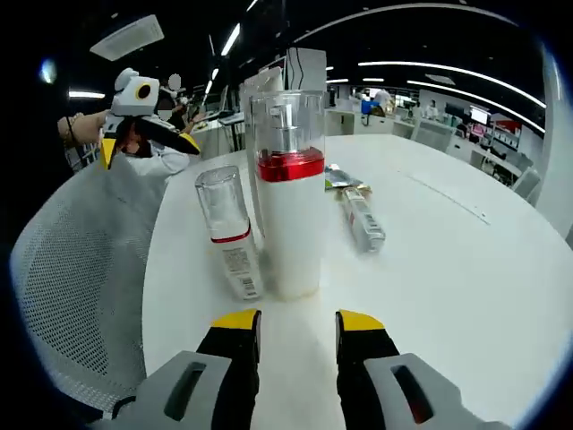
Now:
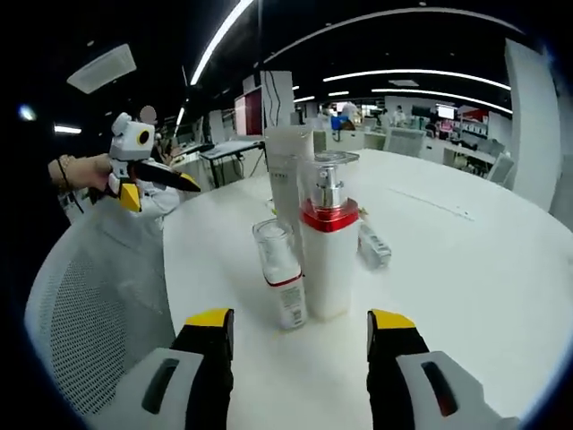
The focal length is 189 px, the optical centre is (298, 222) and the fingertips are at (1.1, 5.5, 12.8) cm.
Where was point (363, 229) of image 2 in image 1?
[358, 206]
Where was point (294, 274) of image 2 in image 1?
[240, 231]
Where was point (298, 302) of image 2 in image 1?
[247, 268]
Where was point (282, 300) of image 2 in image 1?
[226, 262]
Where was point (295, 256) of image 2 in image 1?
[240, 209]
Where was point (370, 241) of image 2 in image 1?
[363, 220]
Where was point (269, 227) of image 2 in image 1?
[216, 173]
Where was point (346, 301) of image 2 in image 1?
[314, 280]
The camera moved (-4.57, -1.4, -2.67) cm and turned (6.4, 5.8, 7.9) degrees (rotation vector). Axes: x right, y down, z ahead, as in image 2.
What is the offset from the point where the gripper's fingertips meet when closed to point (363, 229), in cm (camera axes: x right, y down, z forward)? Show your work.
In image 1: (358, 206)
Lens distortion: small
With the camera's turn undone = (358, 206) rotated by (-6.4, -5.8, -7.9) degrees = (336, 221)
Parallax in x = 336 - 363 = -27 px
Pixels from centre = 336 - 298 = 38 px
Depth = (focal length * move right - pixels from centre * move ahead) / parallax = (189 * (-4.57) - 38 * (-2.67)) / (-27) = (-863.73 - (-101.46)) / (-27) = -762.27 / (-27) = 28.2 cm
Right of the camera ~ 10.2 cm
Down from the camera ~ 1.1 cm
From the fingertips = (right, down, depth) - fingertips = (10.2, 1.1, 28.2) - (1.1, 5.5, 12.8) = (9.1, -4.4, 15.4) cm
Between the fingers? no
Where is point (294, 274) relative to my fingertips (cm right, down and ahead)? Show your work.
In image 1: (240, 231)
Lens distortion: small
With the camera's turn undone = (240, 231) rotated by (-6.4, -5.8, -7.9) degrees = (221, 263)
Parallax in x = 221 - 294 = -73 px
Pixels from centre = 221 - 298 = -77 px
Depth = (focal length * move right - pixels from centre * move ahead) / parallax = (189 * (-4.57) - (-77) * (-2.67)) / (-73) = (-863.73 - 205.59) / (-73) = -1069.32 / (-73) = 14.6 cm
Right of the camera ~ -0.3 cm
Down from the camera ~ 4.2 cm
From the fingertips = (right, down, depth) - fingertips = (-0.3, 4.2, 14.6) - (1.1, 5.5, 12.8) = (-1.4, -1.3, 1.8) cm
Between the fingers? no
